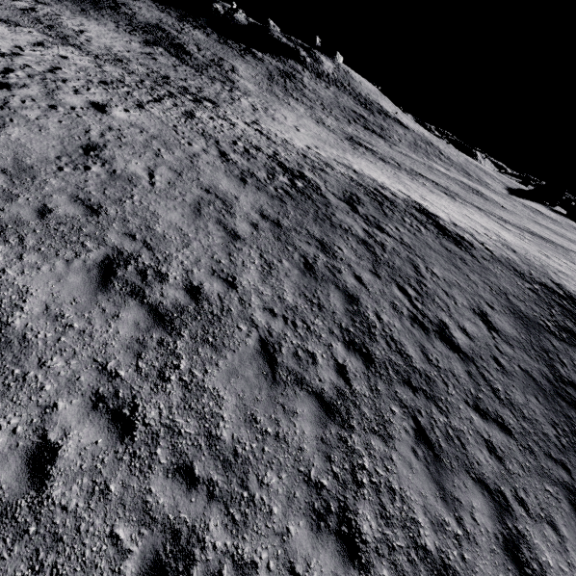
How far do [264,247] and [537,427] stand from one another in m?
9.49

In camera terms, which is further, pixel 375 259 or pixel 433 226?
pixel 433 226

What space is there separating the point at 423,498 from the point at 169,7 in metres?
81.9

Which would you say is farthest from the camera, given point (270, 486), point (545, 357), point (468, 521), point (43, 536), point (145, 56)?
point (145, 56)

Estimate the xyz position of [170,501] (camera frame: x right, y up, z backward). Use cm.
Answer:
(-172, -314, -449)

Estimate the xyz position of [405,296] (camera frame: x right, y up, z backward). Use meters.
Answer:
(4.20, -0.29, -11.15)

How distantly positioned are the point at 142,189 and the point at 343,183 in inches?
489

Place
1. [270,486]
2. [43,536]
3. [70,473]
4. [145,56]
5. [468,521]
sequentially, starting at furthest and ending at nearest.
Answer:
[145,56], [468,521], [270,486], [70,473], [43,536]

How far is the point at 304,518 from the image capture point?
5.03 m

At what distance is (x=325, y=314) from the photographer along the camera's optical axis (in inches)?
348

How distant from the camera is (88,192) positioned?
8590mm

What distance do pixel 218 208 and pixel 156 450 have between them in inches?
310

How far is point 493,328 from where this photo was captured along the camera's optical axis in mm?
11727

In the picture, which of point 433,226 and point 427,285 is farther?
point 433,226

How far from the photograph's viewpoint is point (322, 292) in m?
9.51

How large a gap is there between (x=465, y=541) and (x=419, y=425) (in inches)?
84.8

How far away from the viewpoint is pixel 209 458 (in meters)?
5.09

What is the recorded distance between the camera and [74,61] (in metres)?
18.8

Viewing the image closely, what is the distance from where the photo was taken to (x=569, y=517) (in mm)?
7067

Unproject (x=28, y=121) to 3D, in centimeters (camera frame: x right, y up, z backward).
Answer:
(-854, 547, -1004)

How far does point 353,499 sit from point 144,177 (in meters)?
10.7

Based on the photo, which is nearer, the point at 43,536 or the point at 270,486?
the point at 43,536

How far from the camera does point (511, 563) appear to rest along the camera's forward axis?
5.86 m
